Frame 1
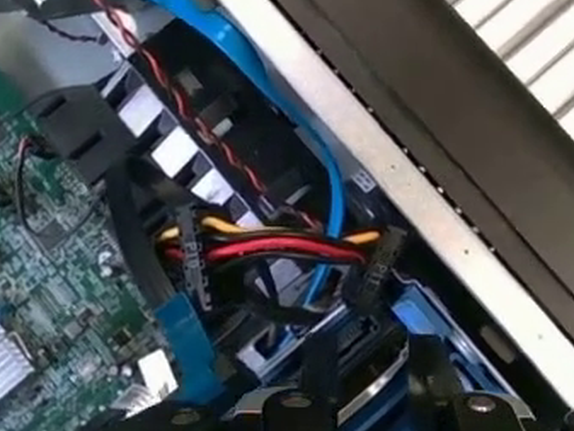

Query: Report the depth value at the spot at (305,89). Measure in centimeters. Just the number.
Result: 17.6
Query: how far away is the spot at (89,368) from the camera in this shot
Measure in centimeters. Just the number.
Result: 33.6
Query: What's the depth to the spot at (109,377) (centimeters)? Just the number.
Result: 33.5
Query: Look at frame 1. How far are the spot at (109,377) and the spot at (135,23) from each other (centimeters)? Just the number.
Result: 17.4
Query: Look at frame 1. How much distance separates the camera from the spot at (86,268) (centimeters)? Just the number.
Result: 33.8
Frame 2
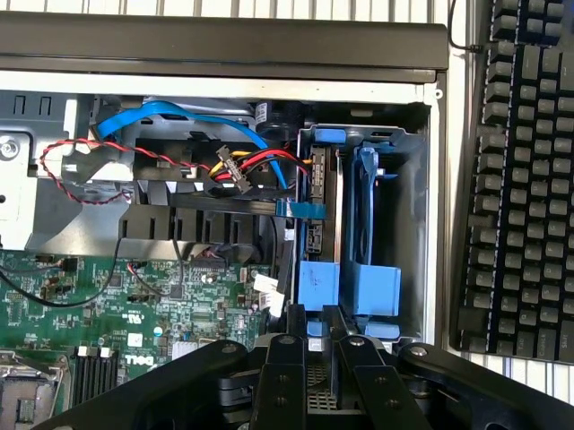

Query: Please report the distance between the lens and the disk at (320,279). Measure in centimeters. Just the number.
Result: 19.0
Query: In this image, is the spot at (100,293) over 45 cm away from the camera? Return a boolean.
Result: False
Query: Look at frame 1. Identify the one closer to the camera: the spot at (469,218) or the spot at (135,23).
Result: spot at (469,218)
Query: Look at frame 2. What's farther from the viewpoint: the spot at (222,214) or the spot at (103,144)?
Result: spot at (222,214)
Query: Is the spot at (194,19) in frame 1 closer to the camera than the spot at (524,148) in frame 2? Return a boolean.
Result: True
